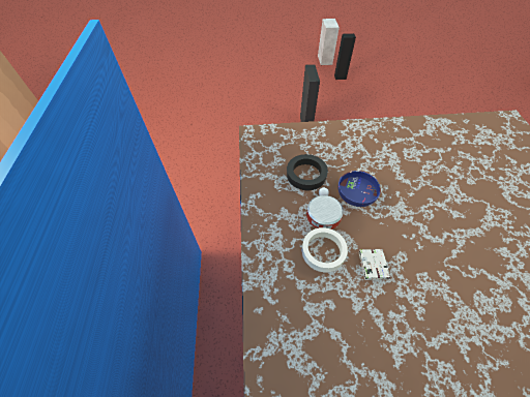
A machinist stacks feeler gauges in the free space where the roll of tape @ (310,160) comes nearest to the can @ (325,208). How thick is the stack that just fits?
4.2 cm

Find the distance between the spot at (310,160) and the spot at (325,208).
17.4 cm

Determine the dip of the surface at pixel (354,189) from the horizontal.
0 degrees

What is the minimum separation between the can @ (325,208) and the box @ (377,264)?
7.7 cm

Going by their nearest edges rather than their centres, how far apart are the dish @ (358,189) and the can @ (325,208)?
2.9 cm

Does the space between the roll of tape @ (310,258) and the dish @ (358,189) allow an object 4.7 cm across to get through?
yes

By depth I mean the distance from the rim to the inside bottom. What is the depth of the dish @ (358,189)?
1.9 cm

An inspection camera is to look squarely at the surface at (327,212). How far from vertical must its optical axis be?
0 degrees

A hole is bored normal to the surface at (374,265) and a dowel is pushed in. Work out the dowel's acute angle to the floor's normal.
0 degrees

